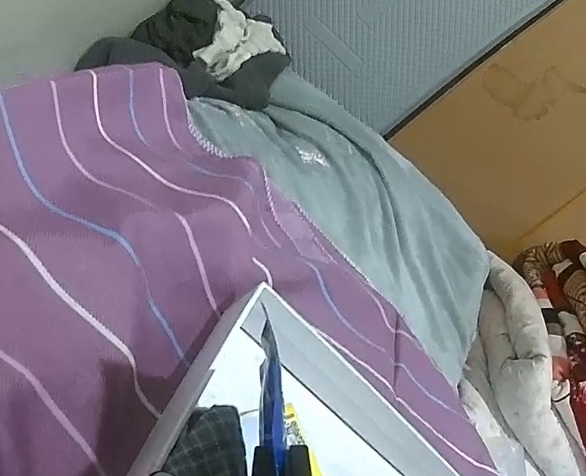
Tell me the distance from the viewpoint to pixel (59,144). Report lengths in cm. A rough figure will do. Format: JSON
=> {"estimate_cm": 23}
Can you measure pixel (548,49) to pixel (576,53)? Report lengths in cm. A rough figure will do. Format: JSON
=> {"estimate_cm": 7}
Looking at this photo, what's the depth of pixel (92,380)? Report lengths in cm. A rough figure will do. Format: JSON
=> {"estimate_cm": 17}
